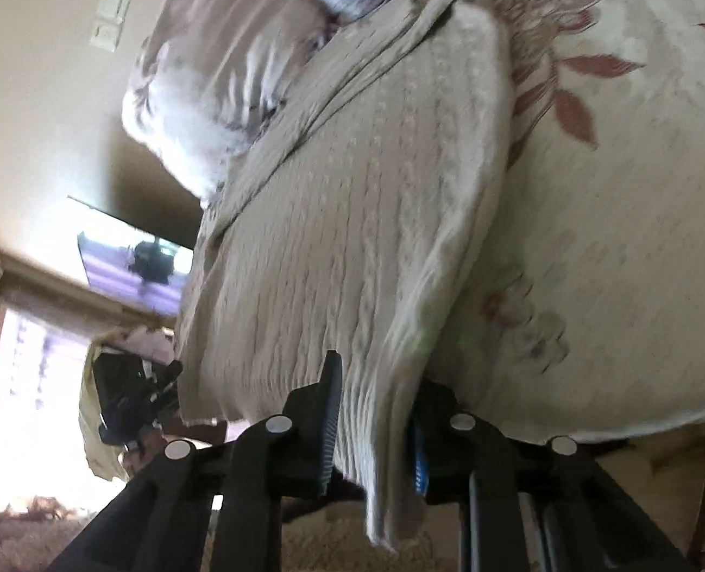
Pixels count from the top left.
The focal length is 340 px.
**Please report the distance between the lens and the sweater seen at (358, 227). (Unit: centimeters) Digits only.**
17.8

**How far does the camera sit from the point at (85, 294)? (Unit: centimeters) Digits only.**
271.3

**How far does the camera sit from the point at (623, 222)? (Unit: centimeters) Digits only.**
7.3

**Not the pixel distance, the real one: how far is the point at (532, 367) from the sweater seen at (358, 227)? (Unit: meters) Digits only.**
0.118

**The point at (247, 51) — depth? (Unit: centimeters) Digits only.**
40.2

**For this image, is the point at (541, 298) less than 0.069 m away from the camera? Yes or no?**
no

